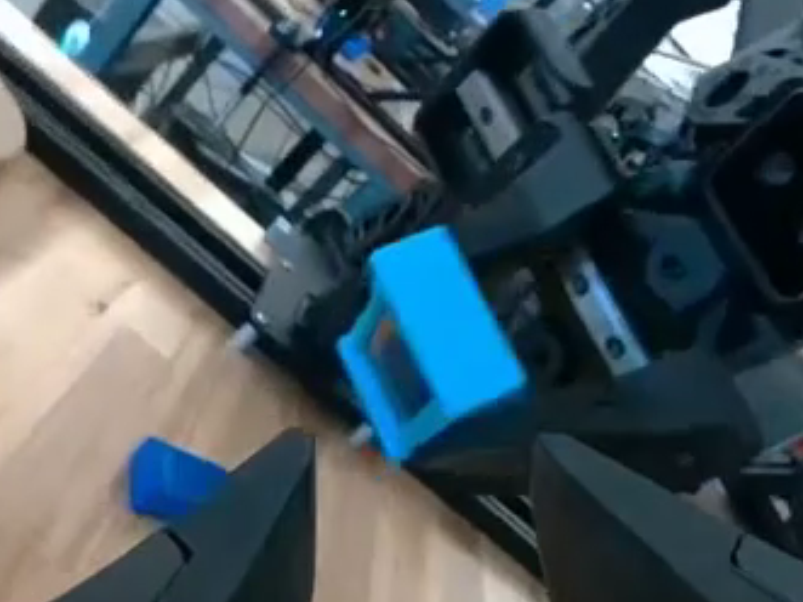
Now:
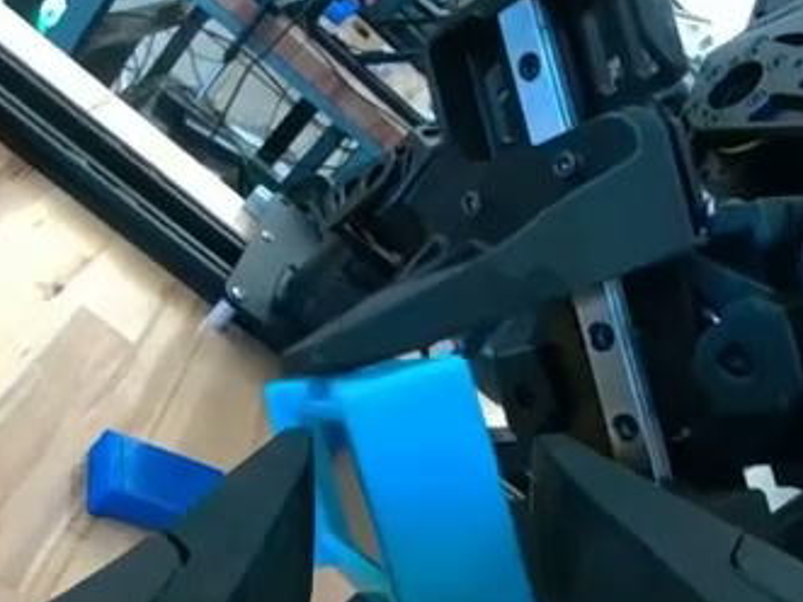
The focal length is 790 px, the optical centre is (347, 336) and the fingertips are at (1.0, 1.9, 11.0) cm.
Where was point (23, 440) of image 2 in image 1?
[75, 443]
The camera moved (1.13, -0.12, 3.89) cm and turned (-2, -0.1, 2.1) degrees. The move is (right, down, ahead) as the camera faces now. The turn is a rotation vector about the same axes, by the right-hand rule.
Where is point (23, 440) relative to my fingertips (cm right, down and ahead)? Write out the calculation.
Match in image 1: (75, 443)
Lens distortion: small
Without the rotation = (75, 443) rotated by (2, 0.1, -2.1) degrees = (81, 425)
Shift in x = 81 - 23 = 58 px
Pixels from centre = 81 - 347 = -266 px
Depth = (focal length * move right - pixels from centre * move ahead) / shift = (790 * 1.13 - (-266) * 3.89) / 58 = (892.7 - (-1034.74)) / 58 = 1927.44 / 58 = 33.2 cm
Right of the camera = (x - centre x) * depth / focal length = (23 - 347) * 33.2 / 790 = -13.6 cm
Down from the camera = (y - centre y) * depth / focal length = (440 - 336) * 33.2 / 790 = 4.4 cm
From the fingertips = (right, down, depth) - fingertips = (-13.6, 4.4, 33.2) - (1.0, 1.9, 11.0) = (-14.6, 2.5, 22.2) cm
Would the fingertips close on that exact spot? no
